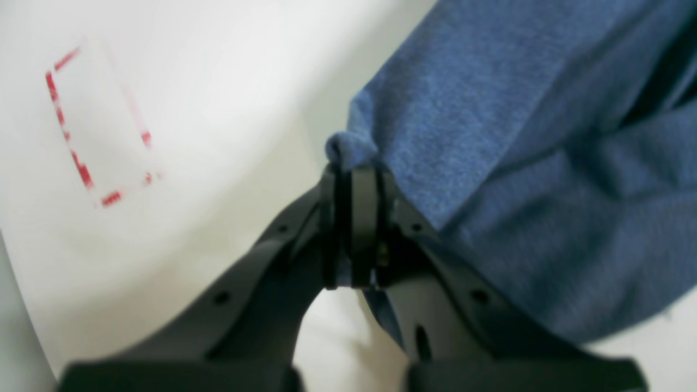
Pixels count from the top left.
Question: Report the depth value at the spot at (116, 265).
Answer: 29.7 centimeters

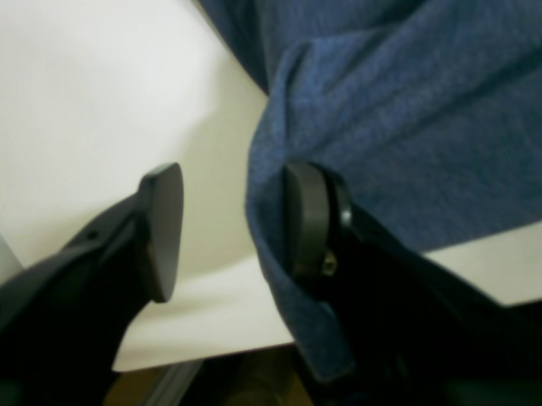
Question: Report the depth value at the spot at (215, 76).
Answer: 20.6 centimeters

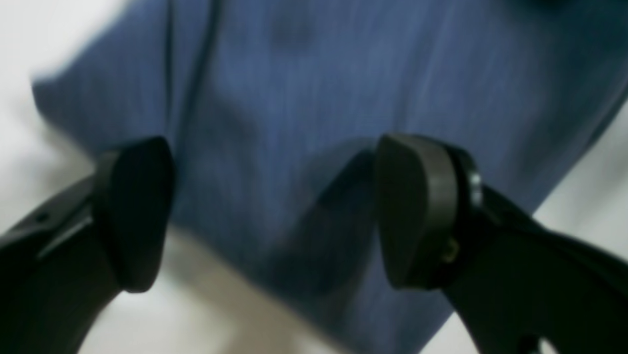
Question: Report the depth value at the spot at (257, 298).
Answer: 14.4 centimeters

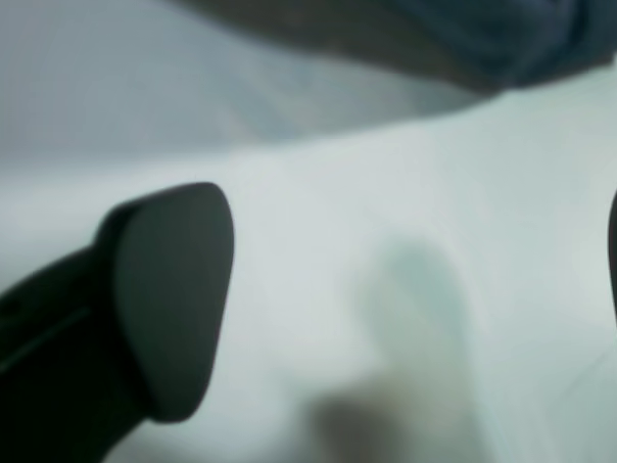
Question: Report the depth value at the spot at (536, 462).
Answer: 15.4 centimeters

